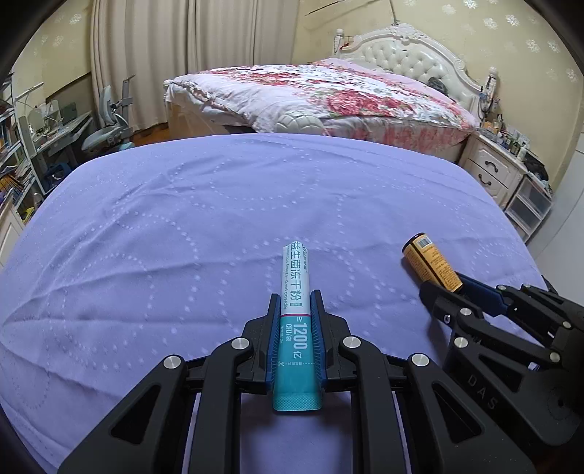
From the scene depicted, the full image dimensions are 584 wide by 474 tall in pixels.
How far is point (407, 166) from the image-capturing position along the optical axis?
0.884 feet

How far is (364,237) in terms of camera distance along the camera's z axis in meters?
0.174

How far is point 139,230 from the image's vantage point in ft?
0.531

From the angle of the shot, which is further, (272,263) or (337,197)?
(337,197)

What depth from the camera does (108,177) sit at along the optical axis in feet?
0.737

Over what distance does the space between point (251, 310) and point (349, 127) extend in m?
0.501

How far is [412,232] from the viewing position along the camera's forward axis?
18.2cm

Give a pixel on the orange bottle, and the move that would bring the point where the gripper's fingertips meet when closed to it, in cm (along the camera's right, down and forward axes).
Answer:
[432,263], offset (9.5, -2.2, 0.3)

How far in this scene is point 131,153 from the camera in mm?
269

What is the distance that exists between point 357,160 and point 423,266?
0.558ft

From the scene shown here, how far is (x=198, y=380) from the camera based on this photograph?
2.37 inches

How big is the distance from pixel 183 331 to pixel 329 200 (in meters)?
0.161

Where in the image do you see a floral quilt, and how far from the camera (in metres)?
(321,90), 0.510 metres

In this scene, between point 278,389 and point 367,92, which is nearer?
point 278,389

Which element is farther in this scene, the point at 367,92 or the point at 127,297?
the point at 367,92

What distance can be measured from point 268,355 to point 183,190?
0.190 metres

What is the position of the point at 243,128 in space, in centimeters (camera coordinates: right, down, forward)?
(-12.7, -28.5, 48.6)

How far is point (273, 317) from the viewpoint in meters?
0.097

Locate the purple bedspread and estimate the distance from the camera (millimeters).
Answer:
[182,225], 169 millimeters

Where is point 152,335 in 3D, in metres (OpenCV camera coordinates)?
(-0.087, 0.055, 0.107)
